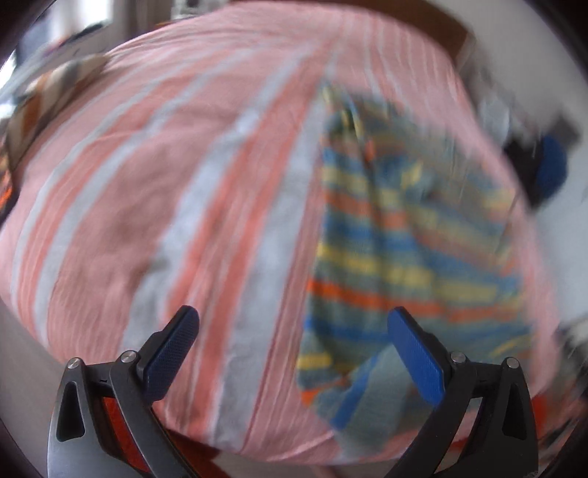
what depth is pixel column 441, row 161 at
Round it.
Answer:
31 cm.
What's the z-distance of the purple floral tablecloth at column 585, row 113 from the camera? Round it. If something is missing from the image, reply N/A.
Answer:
N/A
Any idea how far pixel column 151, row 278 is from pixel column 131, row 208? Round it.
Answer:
7 cm.
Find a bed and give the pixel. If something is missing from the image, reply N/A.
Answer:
column 154, row 191
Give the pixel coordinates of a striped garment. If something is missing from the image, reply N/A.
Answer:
column 408, row 250
